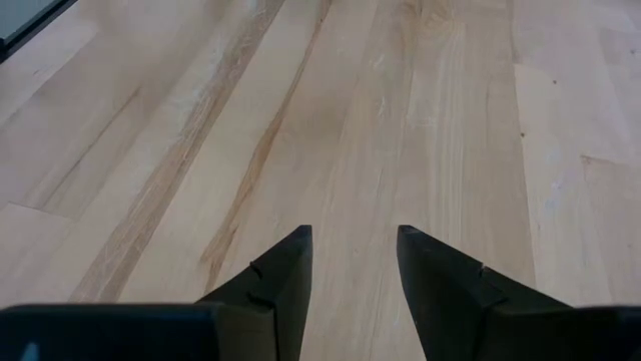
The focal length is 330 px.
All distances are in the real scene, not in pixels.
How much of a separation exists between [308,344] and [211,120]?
0.169 metres

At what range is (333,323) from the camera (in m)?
0.176

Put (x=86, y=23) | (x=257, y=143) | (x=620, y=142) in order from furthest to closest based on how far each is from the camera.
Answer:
(x=86, y=23), (x=620, y=142), (x=257, y=143)

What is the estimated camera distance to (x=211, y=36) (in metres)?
0.295

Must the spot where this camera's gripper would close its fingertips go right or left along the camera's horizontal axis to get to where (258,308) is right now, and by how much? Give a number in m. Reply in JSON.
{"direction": "left", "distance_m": 0.022}

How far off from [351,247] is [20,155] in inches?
8.96

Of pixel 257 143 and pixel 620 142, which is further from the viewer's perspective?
pixel 620 142

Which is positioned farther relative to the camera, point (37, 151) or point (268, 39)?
point (268, 39)

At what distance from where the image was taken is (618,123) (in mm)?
274

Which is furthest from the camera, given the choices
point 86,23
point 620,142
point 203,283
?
point 86,23

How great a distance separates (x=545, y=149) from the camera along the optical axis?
0.829ft

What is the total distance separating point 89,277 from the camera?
17.9 centimetres

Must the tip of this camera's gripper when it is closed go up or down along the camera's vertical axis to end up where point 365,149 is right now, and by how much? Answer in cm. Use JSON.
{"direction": "up", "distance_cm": 4.3}

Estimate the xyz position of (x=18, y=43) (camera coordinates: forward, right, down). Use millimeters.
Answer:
(271, -255, -117)

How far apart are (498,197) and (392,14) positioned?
0.721 feet

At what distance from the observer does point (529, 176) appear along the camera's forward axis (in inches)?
9.36

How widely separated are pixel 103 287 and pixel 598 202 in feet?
1.070

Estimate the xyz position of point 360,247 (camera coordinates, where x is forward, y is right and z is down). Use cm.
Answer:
(20.0, 2.3, 4.0)

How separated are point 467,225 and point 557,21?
0.969ft

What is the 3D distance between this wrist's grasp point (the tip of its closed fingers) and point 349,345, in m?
0.091

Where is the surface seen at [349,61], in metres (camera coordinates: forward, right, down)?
(0.291, 0.024, -0.109)

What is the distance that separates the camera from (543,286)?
0.195 meters

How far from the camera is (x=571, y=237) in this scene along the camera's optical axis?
214 millimetres

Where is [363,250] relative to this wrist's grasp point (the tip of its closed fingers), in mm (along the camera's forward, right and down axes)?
(90, 15, 23)

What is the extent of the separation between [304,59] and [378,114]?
3.39 inches

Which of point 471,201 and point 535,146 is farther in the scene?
point 535,146

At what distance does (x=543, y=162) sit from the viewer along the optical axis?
0.806ft
